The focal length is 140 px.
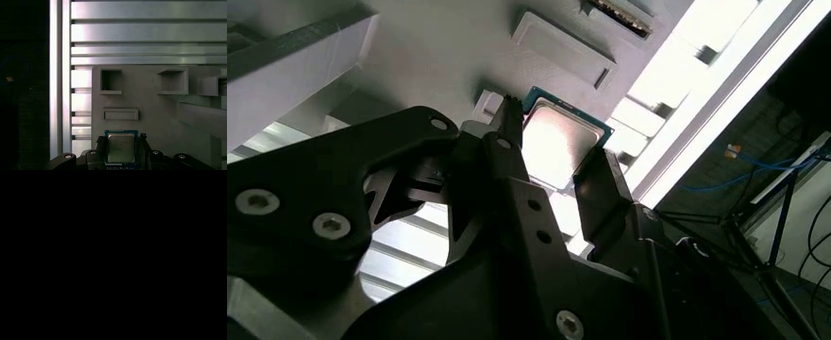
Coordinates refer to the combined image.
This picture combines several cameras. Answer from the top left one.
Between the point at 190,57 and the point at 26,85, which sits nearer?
the point at 190,57

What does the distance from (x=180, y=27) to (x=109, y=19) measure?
12.4cm

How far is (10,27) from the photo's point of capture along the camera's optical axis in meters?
1.106

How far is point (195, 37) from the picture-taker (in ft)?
0.793

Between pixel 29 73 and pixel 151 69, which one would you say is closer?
pixel 151 69

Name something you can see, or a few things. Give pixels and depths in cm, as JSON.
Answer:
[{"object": "cpu", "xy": [121, 148], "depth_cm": 14.7}, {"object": "grey tray", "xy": [148, 102], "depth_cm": 23.3}]

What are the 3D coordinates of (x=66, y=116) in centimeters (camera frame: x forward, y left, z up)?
(24.1, 8.0, -5.1)

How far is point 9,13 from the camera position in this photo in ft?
3.633

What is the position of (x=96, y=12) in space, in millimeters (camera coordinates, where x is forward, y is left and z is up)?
(243, 29, 129)

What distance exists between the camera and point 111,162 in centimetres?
14.7

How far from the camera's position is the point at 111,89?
0.767 ft

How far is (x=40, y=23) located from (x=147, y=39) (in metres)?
1.151

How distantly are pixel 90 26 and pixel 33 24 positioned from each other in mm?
1117

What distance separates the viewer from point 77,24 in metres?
0.246

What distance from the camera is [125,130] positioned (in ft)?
0.509

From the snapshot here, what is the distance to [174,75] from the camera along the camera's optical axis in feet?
0.734

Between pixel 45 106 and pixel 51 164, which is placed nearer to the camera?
pixel 51 164

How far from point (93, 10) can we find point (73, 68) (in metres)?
0.107
